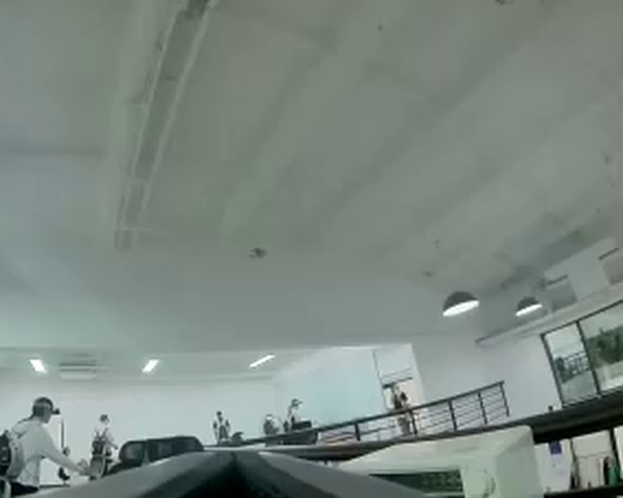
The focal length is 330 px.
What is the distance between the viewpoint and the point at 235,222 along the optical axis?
3933mm

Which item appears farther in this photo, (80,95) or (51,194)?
(51,194)

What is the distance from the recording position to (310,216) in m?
4.113

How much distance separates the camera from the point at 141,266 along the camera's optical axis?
365.5cm

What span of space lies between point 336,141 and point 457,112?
4.120 ft

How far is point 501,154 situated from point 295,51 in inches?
107.86

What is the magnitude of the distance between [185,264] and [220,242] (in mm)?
543

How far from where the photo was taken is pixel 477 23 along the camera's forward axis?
2475 millimetres

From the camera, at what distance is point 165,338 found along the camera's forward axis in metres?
3.420

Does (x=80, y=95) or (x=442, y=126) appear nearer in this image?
(x=80, y=95)

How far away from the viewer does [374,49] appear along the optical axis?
255.4 centimetres

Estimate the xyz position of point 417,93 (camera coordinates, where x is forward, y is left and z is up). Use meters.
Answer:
(2.997, -0.998, 1.424)

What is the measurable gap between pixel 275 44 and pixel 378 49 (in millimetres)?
825

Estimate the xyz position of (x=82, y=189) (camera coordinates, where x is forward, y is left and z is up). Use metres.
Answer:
(2.721, 2.161, 0.639)

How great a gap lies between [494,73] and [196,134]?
2.809 m

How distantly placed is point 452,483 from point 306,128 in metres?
2.970

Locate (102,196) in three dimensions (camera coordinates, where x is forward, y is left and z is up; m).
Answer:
(2.863, 2.025, 0.578)

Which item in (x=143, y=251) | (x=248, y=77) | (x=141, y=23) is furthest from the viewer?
(x=143, y=251)

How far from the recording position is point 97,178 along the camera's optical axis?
268.6 cm

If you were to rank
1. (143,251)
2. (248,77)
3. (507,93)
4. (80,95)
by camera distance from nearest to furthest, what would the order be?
(80,95) → (248,77) → (507,93) → (143,251)

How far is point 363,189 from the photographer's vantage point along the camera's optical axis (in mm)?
3921

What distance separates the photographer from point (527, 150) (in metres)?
3.827

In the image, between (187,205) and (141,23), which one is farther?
(187,205)
